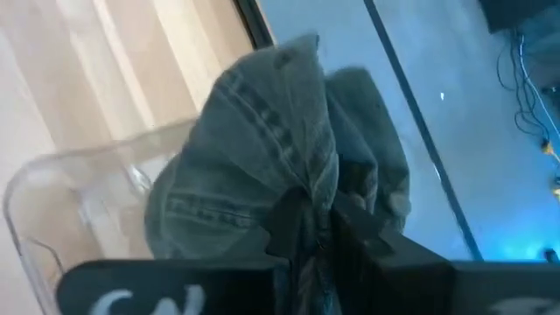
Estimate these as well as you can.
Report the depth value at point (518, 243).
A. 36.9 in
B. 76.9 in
B
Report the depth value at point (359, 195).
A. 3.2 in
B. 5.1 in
B
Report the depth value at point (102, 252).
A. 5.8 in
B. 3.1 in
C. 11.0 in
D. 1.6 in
C
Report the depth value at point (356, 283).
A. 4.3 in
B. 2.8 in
B
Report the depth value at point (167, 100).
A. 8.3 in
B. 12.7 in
B
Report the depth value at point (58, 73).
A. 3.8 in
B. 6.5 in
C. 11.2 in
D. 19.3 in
C
